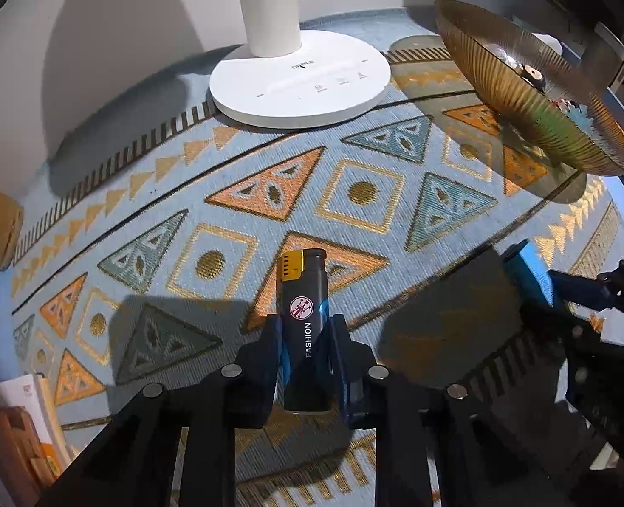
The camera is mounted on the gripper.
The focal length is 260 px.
Checking the spot at (297,139) against the spot at (440,325), the farther from the camera turns out to be the spot at (297,139).
The range from the camera to the spot at (471,383) is 11 cm.
The spot at (467,118) and the spot at (314,75) are 14 cm apart.
Looking through the camera, the spot at (314,75) is about 17 cm away.
From the viewpoint of this photo, the spot at (251,209) is 15 cm away.
Between the spot at (467,338) and the spot at (467,118), the one lying at greater depth is the spot at (467,118).
Taking depth into account, the spot at (471,383) and the spot at (440,325) are 4 cm apart.
